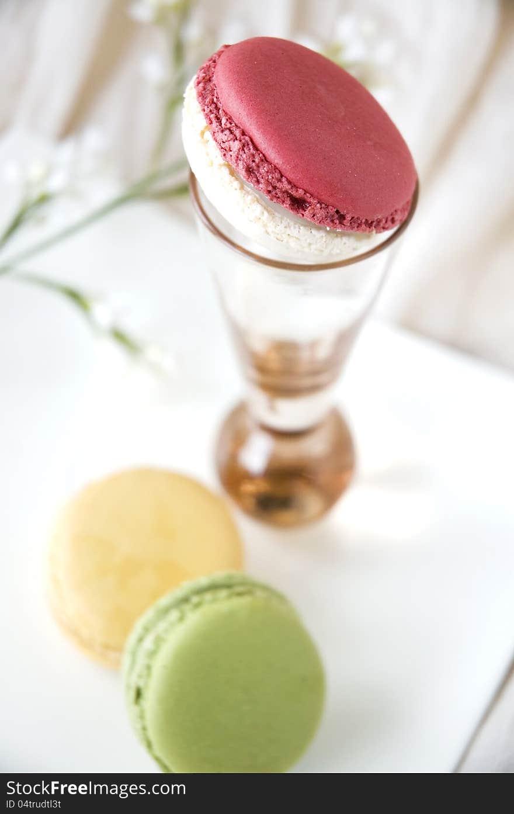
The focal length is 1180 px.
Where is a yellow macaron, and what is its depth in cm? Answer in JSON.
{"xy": [134, 552], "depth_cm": 26.4}
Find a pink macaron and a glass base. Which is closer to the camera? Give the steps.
Pink macaron: at (306, 134), depth ≈ 20.4 cm
Glass base: at (285, 467), depth ≈ 29.9 cm
Compare the depths: 20.4 < 29.9
Closer: pink macaron
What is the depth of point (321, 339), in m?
0.26
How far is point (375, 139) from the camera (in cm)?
21.2
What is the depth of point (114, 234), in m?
0.33
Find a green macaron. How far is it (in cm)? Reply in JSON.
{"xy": [223, 679], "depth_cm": 24.4}
